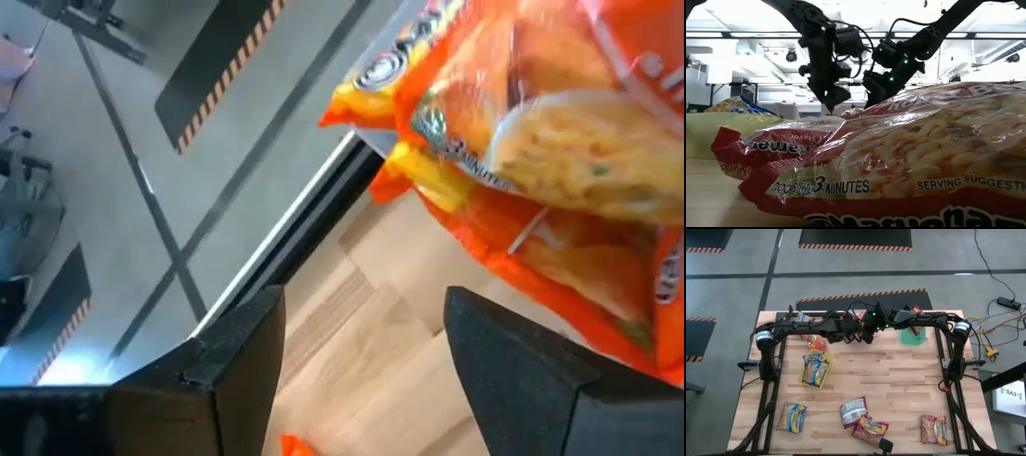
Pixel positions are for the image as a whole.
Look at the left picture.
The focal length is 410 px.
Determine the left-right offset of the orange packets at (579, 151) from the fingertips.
Roughly 52 millimeters right for the orange packets at (579, 151).
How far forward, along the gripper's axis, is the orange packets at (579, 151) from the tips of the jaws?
6 millimeters forward.
